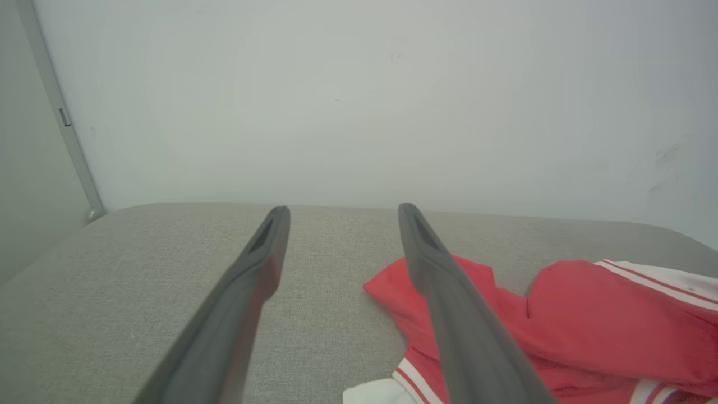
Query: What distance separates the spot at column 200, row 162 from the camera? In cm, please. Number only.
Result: 60.4
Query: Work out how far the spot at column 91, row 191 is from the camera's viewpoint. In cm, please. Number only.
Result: 60.6
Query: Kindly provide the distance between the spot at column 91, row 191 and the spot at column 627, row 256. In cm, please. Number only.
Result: 103.9
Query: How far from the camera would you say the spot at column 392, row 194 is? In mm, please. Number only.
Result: 655
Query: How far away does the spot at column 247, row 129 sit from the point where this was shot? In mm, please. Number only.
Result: 576
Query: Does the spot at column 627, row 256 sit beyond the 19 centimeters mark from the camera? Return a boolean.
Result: True
